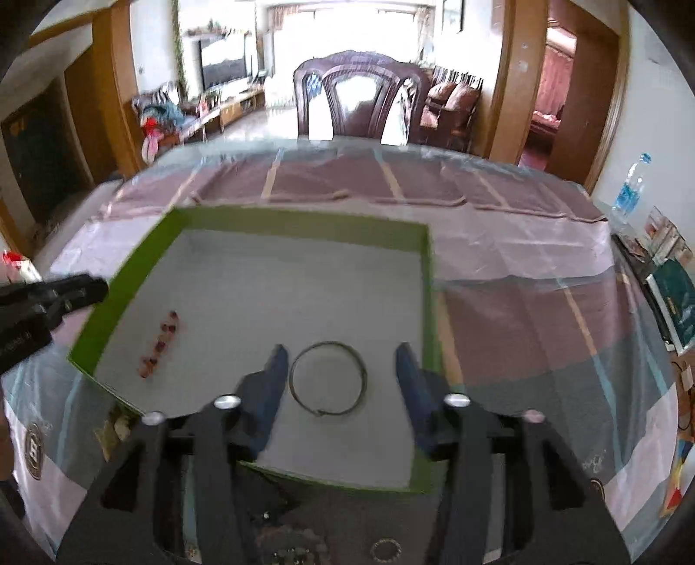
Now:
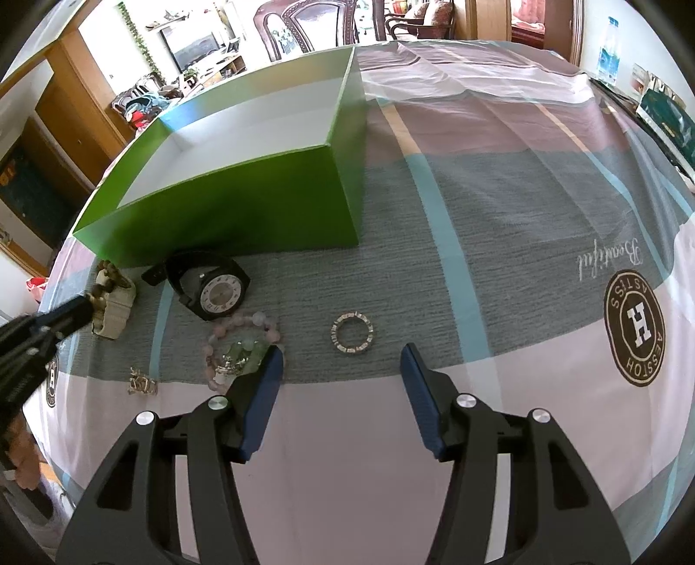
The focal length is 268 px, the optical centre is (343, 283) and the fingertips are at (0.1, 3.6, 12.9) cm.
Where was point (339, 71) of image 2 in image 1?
[402, 244]
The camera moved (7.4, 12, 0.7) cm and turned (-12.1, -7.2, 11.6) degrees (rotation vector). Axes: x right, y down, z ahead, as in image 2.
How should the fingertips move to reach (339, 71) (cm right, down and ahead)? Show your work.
Match in image 1: (402, 244)
Lens distortion: too large to triangulate
Depth by eye ≈ 21.2 cm
Right of the camera ≈ -0.5 cm
Down from the camera ≈ -21.8 cm
From the fingertips = (right, down, depth) − fingertips = (-0.5, -21.8, 21.2) − (0.1, 3.6, 12.9) = (-0.6, -25.4, 8.3) cm
Would closing now pinch that exact spot? no
